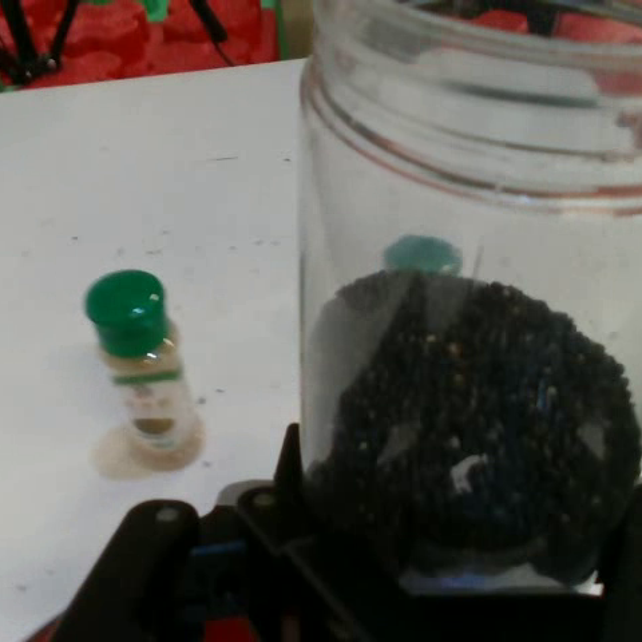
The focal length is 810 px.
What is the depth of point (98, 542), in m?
0.385
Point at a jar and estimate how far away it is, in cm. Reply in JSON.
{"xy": [512, 451], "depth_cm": 11.4}
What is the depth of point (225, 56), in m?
0.944
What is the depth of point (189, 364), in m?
0.467
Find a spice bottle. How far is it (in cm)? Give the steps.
Location: (126, 301)
Opposite edges: (112, 380), (180, 359)
Span in pixels = sqrt((180 - 112)**2 + (380 - 359)**2) = 71 px
Actual span ~ 3.2 cm
Distance from the camera = focal length * actual span / span in pixels = 810 * 3.2 / 71 = 36.5 cm
